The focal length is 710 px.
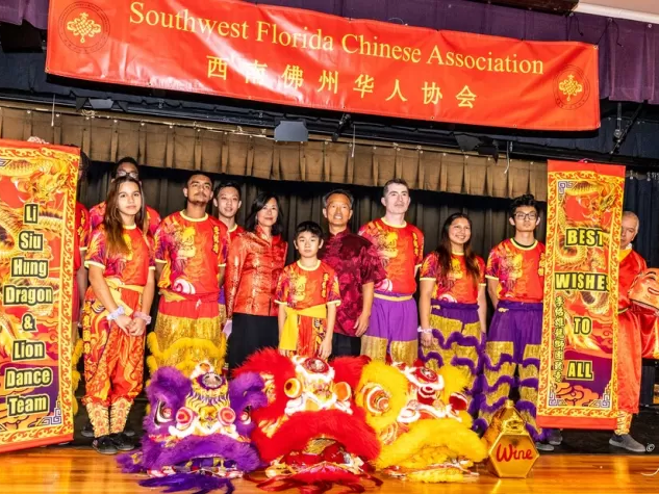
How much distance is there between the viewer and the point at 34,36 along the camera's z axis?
16.1 feet

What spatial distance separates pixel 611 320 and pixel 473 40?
1950mm

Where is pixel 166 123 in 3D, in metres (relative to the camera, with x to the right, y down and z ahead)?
(-1.62, -1.23, 6.99)

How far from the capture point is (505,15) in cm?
437

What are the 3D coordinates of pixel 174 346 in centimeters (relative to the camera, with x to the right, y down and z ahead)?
(-92, 59, 417)

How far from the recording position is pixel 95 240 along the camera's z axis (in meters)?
3.82

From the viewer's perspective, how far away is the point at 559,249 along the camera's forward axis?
175 inches

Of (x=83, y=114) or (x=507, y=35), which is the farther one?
(x=83, y=114)

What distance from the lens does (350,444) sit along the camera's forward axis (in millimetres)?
3470

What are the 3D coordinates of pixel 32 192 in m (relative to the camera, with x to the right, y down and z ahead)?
(-1.59, -0.29, 3.78)

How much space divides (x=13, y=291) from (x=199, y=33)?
1692mm

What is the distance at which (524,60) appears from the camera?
425cm

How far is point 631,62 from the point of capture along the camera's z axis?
180 inches

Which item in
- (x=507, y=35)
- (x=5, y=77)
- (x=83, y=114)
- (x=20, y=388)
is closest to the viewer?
(x=20, y=388)

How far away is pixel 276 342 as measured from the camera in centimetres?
495

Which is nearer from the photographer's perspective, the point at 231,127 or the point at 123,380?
the point at 123,380

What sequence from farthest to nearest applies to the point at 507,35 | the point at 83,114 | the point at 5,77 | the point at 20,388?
the point at 83,114 > the point at 5,77 > the point at 507,35 > the point at 20,388

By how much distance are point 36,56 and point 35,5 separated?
1994 mm

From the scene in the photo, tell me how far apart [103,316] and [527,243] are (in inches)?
110

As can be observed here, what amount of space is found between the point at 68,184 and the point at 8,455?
1.47 meters

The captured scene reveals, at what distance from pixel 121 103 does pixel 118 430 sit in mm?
3283

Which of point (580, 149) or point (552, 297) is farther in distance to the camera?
point (580, 149)

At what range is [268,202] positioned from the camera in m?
4.82
